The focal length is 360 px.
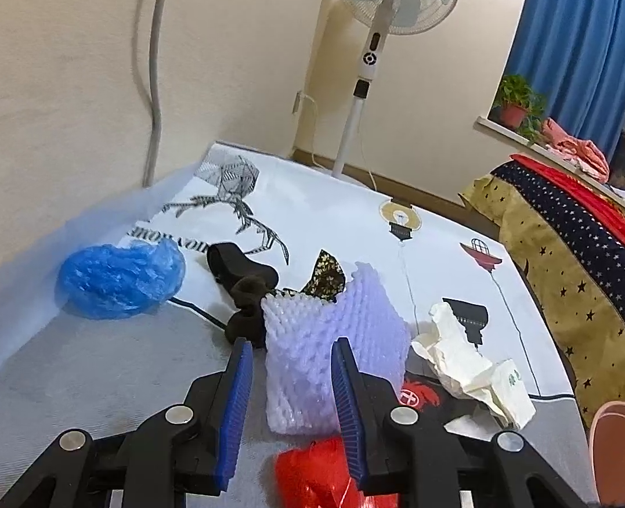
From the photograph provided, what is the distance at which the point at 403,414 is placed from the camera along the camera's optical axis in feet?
0.263

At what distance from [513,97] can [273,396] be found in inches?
72.28

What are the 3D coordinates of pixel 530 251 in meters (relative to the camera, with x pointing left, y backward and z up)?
(-0.530, -0.752, 0.007)

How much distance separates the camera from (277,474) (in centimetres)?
16.1

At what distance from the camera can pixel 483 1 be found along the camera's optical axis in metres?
1.096

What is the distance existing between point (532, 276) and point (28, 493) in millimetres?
893

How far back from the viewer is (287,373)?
0.184 m

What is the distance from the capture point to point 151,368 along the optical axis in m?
0.202

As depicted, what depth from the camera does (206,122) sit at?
44.2 cm

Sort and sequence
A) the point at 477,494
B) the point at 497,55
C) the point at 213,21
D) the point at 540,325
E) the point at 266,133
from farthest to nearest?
the point at 497,55, the point at 266,133, the point at 540,325, the point at 213,21, the point at 477,494

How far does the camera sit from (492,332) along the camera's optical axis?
1.102 ft

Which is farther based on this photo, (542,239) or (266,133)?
(266,133)

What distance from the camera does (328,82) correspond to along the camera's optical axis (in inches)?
54.26

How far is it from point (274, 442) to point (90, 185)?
229 mm

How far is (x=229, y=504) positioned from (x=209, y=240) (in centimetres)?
24.5

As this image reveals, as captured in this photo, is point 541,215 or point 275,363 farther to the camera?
point 541,215

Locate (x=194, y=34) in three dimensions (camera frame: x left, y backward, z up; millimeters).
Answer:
(119, -305, 228)

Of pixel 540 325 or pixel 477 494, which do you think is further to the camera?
pixel 540 325

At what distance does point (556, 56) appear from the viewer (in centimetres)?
162.7

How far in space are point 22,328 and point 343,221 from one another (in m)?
0.369

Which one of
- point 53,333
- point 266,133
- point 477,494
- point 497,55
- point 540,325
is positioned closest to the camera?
point 477,494

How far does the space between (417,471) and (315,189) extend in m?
0.446

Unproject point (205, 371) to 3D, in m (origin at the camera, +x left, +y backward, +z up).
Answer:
(0.069, -0.214, -0.076)
